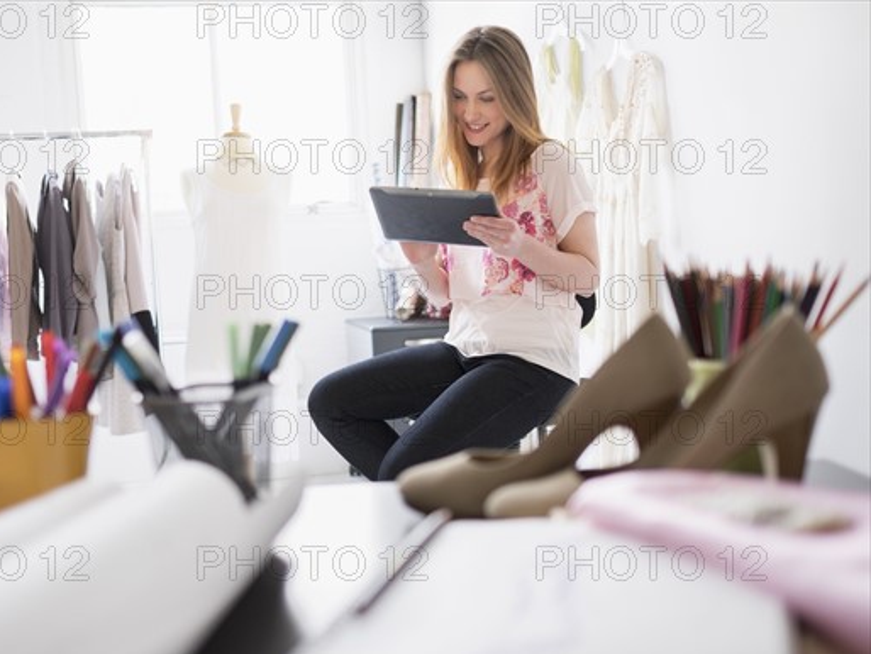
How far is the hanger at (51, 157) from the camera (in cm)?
299.2
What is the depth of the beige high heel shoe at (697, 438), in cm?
69.0
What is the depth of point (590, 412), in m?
0.746
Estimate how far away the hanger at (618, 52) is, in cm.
276.6
